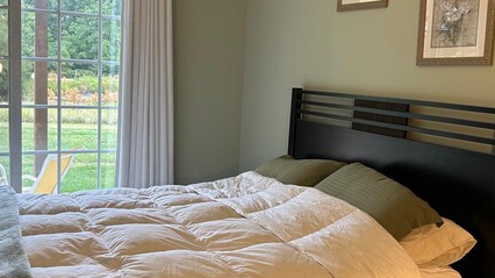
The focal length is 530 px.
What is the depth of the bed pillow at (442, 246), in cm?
210.4
